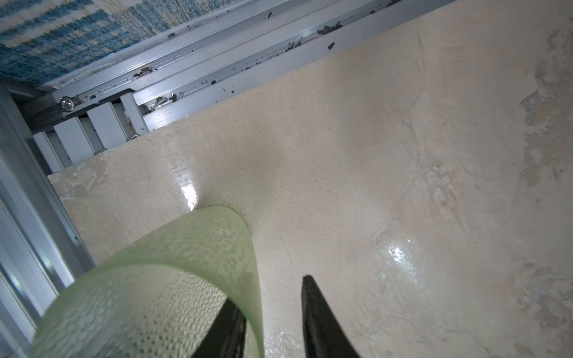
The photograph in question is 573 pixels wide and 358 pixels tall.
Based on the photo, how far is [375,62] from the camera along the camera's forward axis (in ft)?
0.50

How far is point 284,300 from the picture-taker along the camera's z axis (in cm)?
17.4

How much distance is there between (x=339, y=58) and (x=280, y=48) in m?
0.05

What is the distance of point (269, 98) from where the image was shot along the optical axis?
0.15 metres

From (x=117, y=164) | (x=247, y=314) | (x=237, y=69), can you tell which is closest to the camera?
(x=247, y=314)

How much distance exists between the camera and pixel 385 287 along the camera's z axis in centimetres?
17.8

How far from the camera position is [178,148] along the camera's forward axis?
0.501 ft

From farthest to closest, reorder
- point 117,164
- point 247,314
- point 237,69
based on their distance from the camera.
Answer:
1. point 237,69
2. point 117,164
3. point 247,314

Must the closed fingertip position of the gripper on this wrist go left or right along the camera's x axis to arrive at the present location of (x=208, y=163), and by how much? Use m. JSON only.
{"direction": "left", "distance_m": 0.050}

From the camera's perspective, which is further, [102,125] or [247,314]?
[102,125]

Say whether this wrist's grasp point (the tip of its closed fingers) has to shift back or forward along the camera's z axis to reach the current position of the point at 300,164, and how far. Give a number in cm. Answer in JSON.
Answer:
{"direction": "forward", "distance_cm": 6.5}

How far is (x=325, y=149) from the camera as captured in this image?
0.16 metres

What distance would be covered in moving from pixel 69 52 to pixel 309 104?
20.0 centimetres

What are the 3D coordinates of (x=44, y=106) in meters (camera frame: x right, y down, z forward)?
(-0.211, -0.058, 0.183)

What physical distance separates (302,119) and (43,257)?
0.757 ft

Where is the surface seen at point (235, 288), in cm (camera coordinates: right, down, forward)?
(-1.4, 3.8, 7.1)

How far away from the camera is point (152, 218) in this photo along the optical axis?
0.16 metres

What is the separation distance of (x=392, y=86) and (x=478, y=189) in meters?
0.11

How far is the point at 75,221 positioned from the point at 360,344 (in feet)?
0.86

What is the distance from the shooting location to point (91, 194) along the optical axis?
0.15 metres

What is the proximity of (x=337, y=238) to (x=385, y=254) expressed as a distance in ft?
0.15

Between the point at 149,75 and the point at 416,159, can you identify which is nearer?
the point at 416,159

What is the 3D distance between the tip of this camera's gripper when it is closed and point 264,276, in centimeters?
8.2

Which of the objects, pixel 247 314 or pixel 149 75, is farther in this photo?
pixel 149 75

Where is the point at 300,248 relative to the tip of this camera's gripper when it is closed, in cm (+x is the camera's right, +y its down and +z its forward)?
(2.2, 0.8, 7.4)

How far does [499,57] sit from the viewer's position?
158 mm

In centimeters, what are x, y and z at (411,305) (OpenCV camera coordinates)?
(12.4, 11.3, 18.2)
